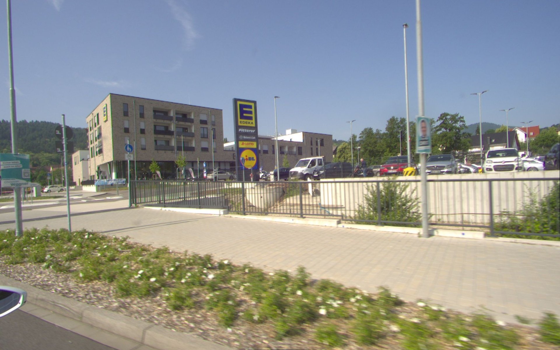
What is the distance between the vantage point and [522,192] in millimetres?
12535

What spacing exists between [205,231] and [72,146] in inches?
173

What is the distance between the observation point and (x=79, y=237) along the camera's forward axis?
7.25m

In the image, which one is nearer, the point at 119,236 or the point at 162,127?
the point at 119,236

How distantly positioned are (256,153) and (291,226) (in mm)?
20832

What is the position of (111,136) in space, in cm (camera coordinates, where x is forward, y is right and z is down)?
(5471, -3222, -808)

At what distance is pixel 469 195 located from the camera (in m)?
13.7

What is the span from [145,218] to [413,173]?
13.2 meters

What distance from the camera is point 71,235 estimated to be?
7411mm

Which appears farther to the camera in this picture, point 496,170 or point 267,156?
point 267,156

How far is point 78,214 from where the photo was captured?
12.2m

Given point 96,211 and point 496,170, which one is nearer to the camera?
point 96,211

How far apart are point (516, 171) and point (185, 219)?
1516 cm

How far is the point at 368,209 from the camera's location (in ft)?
44.7

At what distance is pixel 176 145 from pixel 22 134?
57.3m

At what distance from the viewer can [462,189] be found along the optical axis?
13.8 meters

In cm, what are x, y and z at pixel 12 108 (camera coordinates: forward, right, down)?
(752, -702, -181)

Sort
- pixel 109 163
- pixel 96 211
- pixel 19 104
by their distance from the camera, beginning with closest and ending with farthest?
pixel 19 104 < pixel 96 211 < pixel 109 163

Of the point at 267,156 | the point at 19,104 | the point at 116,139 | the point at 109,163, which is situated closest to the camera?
the point at 19,104

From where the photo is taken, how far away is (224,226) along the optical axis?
8948 mm

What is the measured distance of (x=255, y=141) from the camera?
1139 inches

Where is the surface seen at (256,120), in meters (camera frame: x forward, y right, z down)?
(29.14, -2.39, -5.81)

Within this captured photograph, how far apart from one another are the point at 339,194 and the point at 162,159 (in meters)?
51.4
